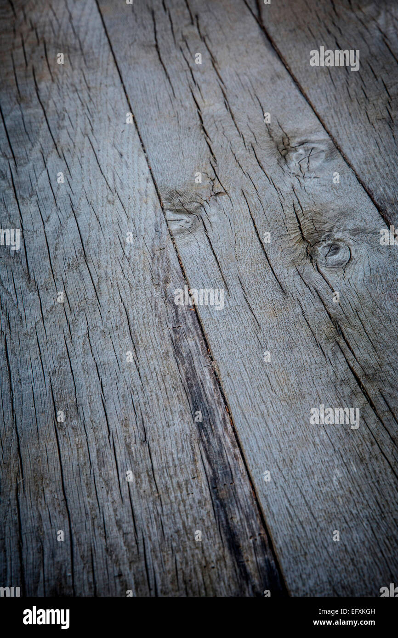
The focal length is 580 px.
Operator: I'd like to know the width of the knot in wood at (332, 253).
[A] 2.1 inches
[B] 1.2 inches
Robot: B
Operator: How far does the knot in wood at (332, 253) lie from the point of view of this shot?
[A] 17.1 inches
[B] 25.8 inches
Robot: A
